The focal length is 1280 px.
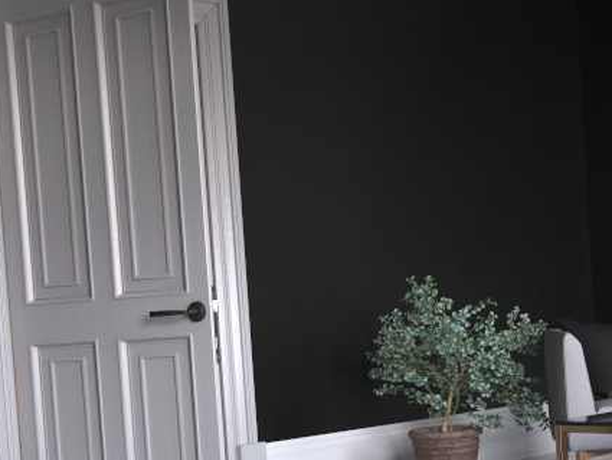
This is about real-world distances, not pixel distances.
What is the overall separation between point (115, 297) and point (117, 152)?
58 cm

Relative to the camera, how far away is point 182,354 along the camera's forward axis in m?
5.08

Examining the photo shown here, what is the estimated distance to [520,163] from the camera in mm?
7814

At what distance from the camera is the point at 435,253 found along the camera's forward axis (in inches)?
286

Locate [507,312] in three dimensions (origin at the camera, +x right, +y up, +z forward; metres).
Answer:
(1.21, -0.49, 7.63)

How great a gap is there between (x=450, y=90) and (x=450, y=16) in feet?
1.40

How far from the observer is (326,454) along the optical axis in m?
6.59

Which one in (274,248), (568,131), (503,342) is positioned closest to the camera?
(503,342)

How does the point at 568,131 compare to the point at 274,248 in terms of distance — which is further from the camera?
the point at 568,131

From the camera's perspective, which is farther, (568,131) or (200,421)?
(568,131)

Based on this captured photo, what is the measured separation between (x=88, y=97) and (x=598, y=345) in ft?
8.41

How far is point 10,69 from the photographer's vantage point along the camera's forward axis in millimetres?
5593

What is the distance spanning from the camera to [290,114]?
668 centimetres

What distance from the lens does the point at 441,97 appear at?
7413 millimetres

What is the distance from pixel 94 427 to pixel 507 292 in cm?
313

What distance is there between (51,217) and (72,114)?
0.43 m

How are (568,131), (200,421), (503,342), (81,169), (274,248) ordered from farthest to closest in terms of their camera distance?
(568,131)
(274,248)
(503,342)
(81,169)
(200,421)

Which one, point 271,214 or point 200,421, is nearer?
point 200,421

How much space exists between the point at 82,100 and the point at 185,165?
586 mm

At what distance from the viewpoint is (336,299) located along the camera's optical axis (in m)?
6.76

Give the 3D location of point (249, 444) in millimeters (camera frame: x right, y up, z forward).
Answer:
(-277, -1047, 6255)

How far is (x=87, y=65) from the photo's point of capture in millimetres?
5347

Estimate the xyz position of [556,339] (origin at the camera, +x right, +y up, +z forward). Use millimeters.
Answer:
(1161, -503, 5849)
